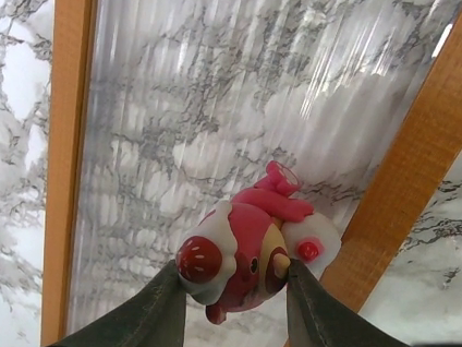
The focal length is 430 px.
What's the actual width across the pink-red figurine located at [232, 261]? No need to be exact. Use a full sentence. Side to side, the width of the pink-red figurine located at [232, 261] is about 0.03 m.
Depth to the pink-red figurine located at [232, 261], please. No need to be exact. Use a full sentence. The pink-red figurine located at [232, 261] has a depth from the camera of 0.13 m.
